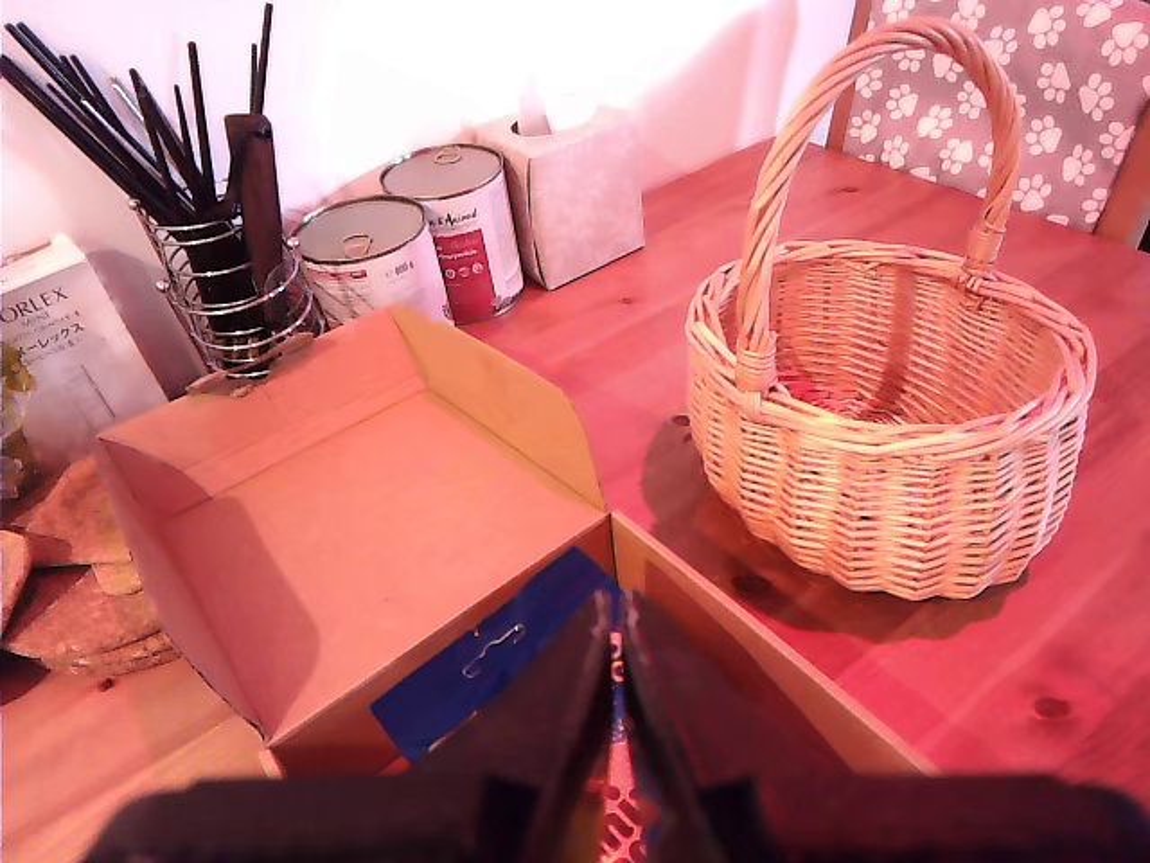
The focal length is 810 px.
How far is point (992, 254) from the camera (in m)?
0.445
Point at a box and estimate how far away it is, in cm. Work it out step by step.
Position in the image: (572, 178)
Endpoints: (512, 209), (633, 164)
Size in pixels = sqrt((633 - 512)**2 + (209 - 164)**2) = 129 px
True size ~ 11.4 cm
Distance = focal length * true size / size in pixels = 810 * 11.4 / 129 = 71.6 cm
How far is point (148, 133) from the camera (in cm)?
53.9
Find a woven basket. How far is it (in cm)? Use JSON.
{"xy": [892, 394], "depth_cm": 53.3}
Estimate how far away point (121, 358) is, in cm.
56.5
